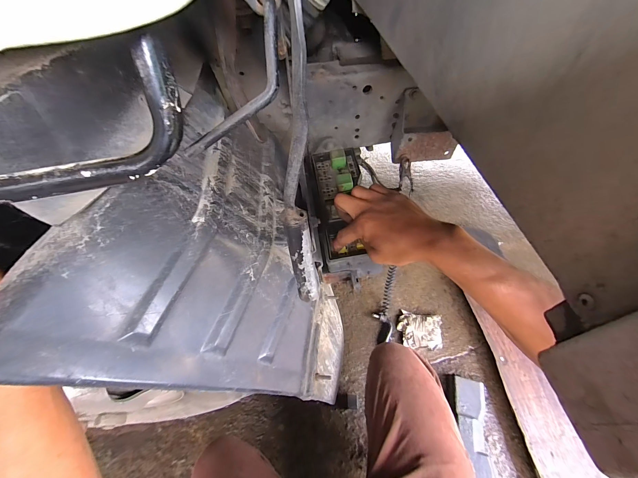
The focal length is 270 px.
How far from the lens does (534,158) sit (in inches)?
5.62

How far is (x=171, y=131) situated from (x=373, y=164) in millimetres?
1500

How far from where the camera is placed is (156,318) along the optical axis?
218 millimetres

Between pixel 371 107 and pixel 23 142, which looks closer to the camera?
pixel 23 142

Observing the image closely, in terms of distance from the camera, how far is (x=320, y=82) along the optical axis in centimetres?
53.0

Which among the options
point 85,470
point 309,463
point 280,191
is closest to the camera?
point 85,470

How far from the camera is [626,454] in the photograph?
0.328ft

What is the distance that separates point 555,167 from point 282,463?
854 mm

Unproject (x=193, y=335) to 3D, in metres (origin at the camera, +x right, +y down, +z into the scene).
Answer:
(-0.112, 0.086, 0.244)

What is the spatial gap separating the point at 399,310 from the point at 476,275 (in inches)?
27.05

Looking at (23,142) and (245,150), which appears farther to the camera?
(245,150)

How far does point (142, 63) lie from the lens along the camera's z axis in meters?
0.10

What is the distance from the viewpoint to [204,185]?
26.8 cm

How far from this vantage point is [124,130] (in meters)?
0.22

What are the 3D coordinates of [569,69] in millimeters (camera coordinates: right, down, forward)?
(107, -72, 116)

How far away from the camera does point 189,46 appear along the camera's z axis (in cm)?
33.5

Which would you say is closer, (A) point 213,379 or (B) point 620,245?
(B) point 620,245

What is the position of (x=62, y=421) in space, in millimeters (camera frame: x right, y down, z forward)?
(-203, 145, 216)

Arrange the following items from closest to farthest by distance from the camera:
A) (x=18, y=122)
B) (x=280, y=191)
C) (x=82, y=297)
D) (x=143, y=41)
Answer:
(x=143, y=41)
(x=18, y=122)
(x=82, y=297)
(x=280, y=191)

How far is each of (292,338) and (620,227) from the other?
32.6 centimetres

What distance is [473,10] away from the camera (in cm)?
17.2

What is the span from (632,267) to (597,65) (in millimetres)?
79

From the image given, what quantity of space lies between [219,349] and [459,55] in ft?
1.02
